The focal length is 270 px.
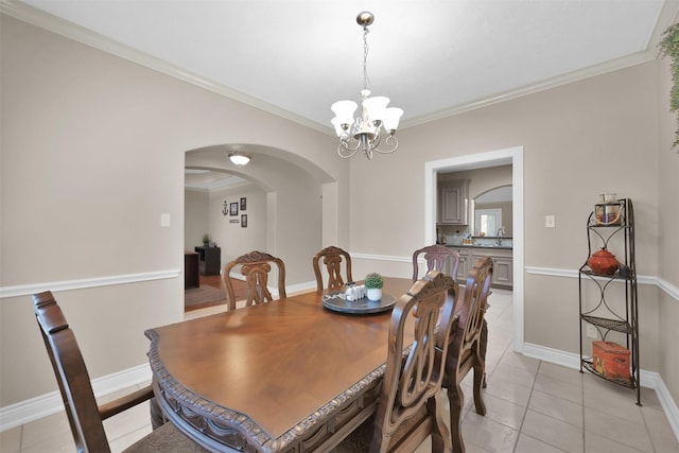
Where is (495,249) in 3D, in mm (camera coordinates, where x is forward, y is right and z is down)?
(5516, 3145, 469)

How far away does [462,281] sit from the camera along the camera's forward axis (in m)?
5.99

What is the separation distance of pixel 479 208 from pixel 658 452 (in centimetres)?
580

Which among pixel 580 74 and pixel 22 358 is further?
pixel 580 74

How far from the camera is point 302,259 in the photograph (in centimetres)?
586

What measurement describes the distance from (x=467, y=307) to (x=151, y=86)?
2.94m

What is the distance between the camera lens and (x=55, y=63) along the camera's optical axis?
1941mm

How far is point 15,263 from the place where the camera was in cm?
181

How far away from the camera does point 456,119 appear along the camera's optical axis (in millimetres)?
3273

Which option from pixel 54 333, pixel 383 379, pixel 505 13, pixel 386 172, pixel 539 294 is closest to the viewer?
pixel 54 333

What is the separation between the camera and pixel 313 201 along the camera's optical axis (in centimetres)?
614

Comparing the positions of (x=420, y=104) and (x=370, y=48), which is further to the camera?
(x=420, y=104)

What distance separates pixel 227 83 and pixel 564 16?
2790mm

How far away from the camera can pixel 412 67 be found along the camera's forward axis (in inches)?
96.3

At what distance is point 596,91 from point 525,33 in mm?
1050

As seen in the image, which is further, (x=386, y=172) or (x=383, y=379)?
(x=386, y=172)

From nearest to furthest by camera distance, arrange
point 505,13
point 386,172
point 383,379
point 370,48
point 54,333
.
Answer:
1. point 54,333
2. point 383,379
3. point 505,13
4. point 370,48
5. point 386,172

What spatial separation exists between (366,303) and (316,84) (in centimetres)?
219

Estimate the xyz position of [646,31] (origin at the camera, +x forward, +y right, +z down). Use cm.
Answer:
(200, 223, -142)

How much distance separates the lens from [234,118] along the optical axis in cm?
291

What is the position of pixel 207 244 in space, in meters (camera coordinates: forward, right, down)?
(8.03, -3.87, 0.53)

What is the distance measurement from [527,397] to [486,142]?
244cm

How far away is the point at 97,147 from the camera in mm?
2096
